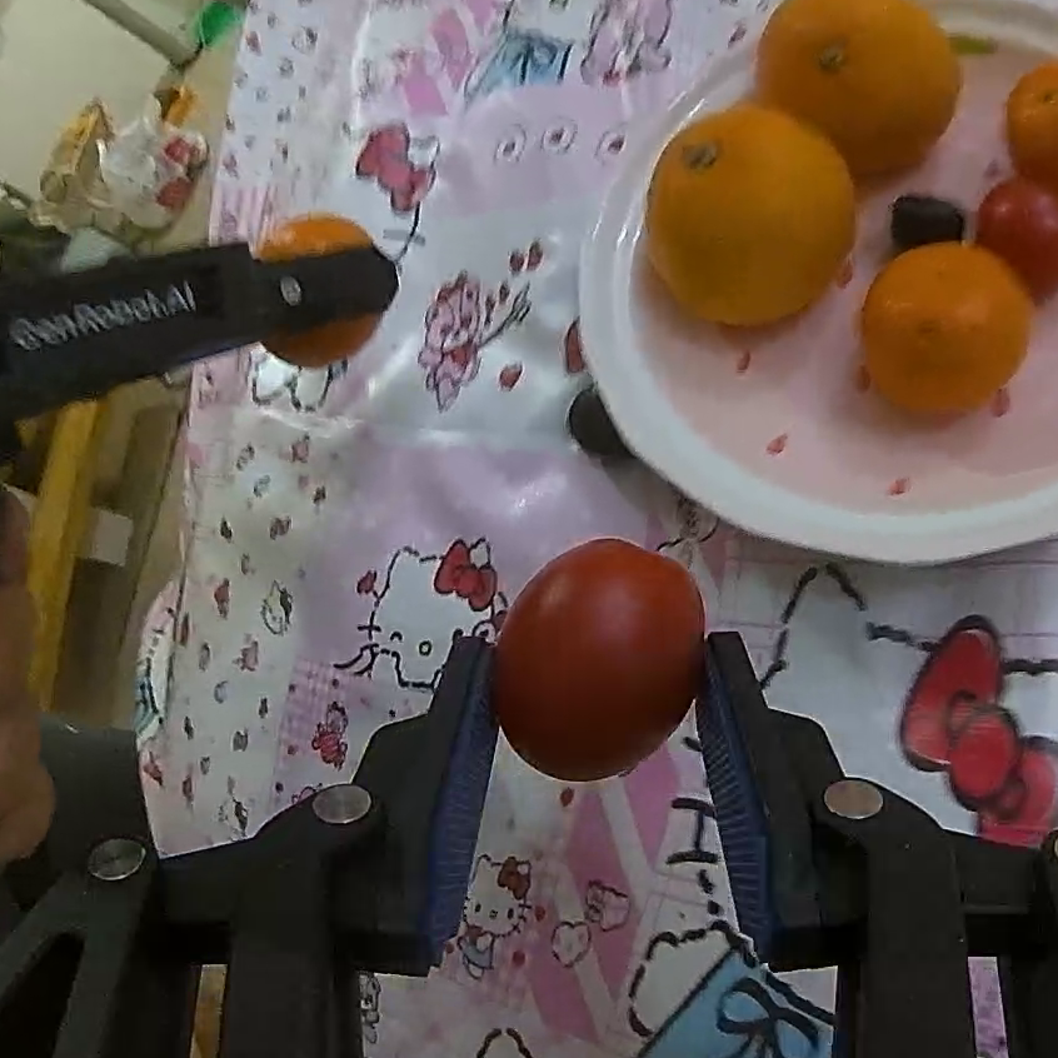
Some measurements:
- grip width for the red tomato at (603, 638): 3.1 cm.
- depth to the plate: 21.0 cm.
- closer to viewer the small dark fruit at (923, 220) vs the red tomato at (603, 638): The red tomato.
